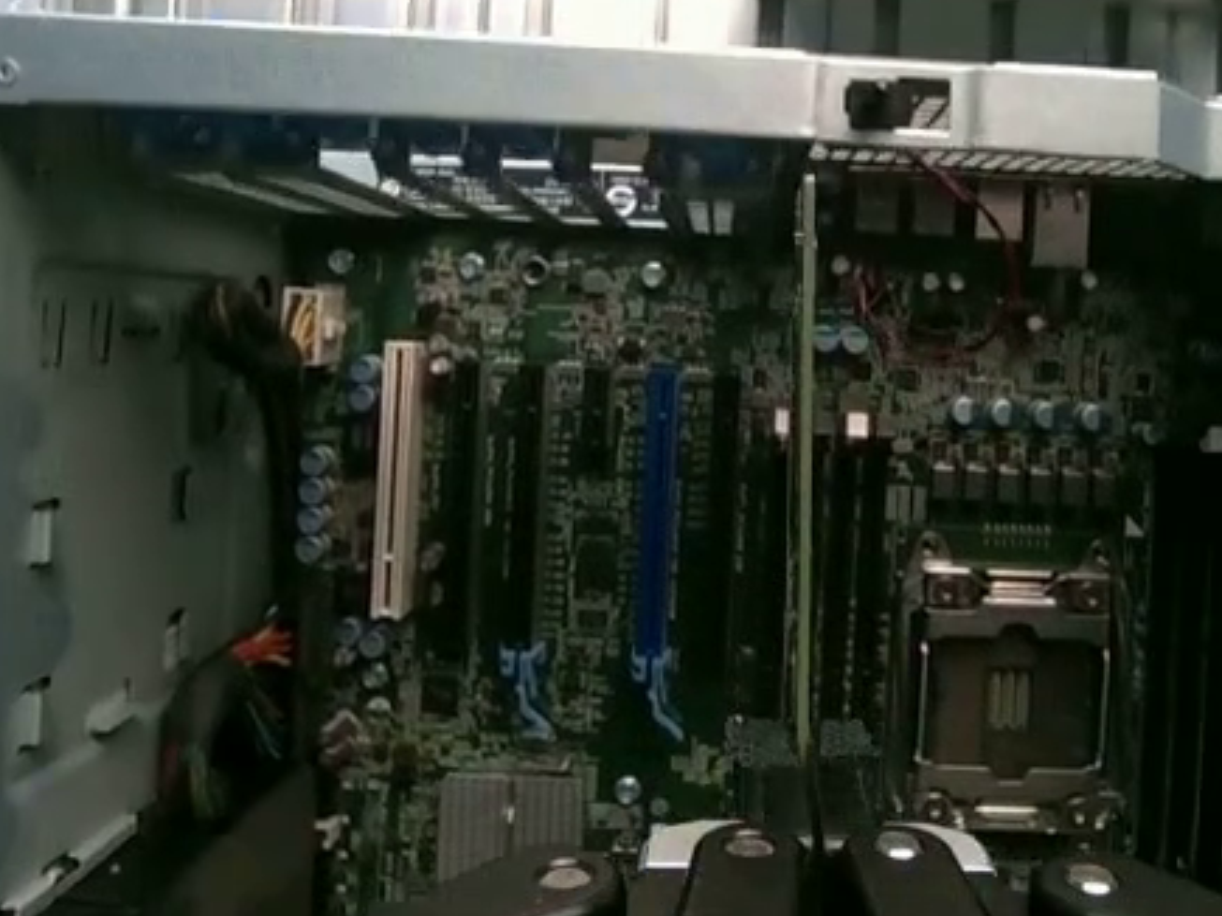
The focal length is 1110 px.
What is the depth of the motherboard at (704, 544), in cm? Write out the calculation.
Physical size: about 26.9 cm
Endpoints: (315, 581), (1146, 503)
Apparent size = sqrt((1146 - 315)^2 + (581 - 503)^2) = 835 px
Distance = focal length * physical size / apparent size = 1110 * 26.9 / 835 = 35.8 cm
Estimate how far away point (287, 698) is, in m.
0.330
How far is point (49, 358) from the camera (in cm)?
23.5
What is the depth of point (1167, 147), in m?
0.213
